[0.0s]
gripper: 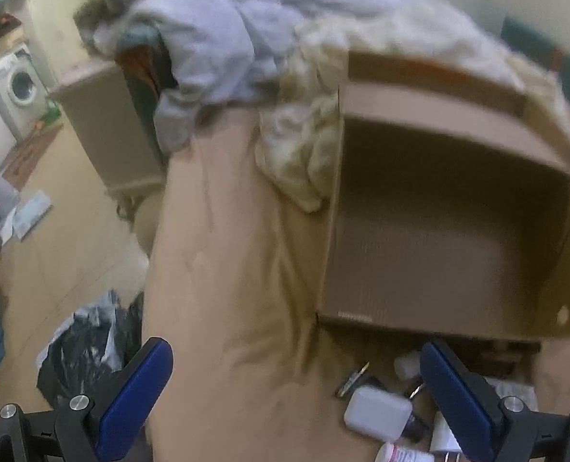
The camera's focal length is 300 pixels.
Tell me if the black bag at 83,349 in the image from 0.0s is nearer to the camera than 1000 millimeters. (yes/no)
Yes
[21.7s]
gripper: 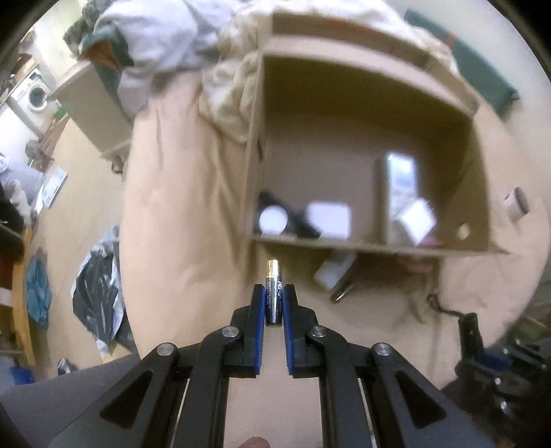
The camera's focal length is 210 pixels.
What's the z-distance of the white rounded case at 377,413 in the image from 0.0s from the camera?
Close to 200 millimeters.
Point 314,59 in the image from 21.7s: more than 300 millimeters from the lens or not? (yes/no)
No
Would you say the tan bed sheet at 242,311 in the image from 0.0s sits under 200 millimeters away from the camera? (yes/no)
No
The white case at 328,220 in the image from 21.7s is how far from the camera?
About 228 millimeters from the camera.
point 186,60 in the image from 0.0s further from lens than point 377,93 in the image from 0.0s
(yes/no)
Yes
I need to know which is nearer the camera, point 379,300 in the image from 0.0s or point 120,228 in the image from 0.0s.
Point 379,300 in the image from 0.0s is closest.
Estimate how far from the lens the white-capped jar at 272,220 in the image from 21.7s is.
200 millimeters.
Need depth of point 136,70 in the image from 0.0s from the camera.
Depth: 390 millimeters.
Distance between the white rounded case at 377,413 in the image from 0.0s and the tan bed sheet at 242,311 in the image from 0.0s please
It comes to 162 millimeters.
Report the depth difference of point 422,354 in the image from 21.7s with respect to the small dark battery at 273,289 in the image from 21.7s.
Point 422,354 in the image from 21.7s sits 75 millimeters further back.
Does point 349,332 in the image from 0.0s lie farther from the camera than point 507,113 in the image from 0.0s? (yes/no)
No
